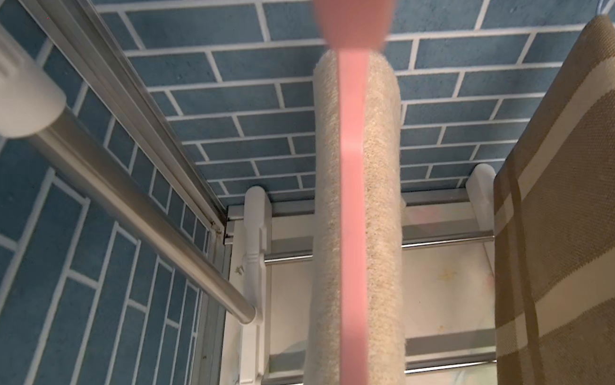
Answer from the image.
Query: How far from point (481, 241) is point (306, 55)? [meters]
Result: 0.359 m
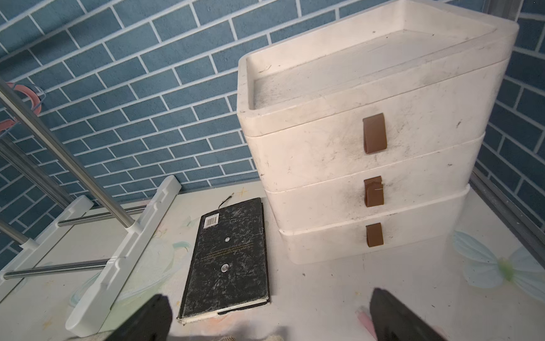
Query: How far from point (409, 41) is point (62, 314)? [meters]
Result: 0.758 m
